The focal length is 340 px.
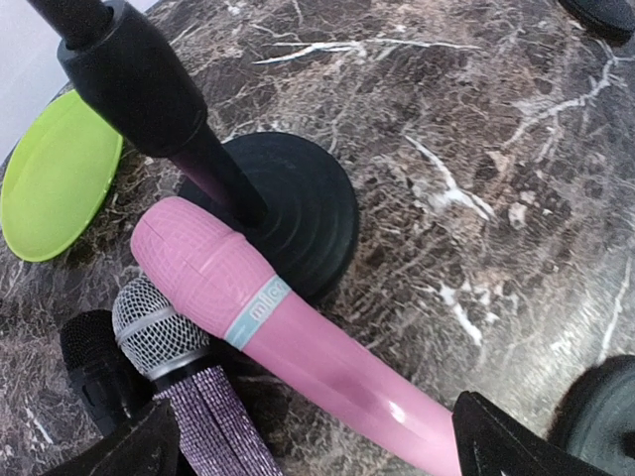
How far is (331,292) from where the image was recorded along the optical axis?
18.2 cm

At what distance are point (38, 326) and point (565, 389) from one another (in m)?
0.37

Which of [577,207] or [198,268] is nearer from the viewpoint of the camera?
[198,268]

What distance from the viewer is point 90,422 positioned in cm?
18.1

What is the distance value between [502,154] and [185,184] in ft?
0.65

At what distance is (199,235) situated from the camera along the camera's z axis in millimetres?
134

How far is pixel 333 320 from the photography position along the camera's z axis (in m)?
0.18

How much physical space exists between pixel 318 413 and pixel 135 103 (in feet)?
0.55

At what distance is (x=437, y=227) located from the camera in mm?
182

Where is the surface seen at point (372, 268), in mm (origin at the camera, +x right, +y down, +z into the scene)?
(34, 16, 182)

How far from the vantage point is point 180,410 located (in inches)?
5.34

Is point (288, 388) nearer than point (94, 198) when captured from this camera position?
Yes

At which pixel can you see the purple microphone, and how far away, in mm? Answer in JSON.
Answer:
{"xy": [213, 427], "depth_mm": 136}

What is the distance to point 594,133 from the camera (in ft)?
0.59

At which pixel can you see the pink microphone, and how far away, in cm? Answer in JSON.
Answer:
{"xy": [299, 342], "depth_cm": 13.2}

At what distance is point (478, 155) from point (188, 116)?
0.17m

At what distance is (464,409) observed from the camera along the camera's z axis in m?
0.09

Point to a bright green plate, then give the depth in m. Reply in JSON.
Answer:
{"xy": [55, 182], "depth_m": 0.221}

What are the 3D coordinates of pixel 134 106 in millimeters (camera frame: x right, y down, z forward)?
(-39, -29, 65)

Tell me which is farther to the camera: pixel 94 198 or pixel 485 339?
pixel 94 198
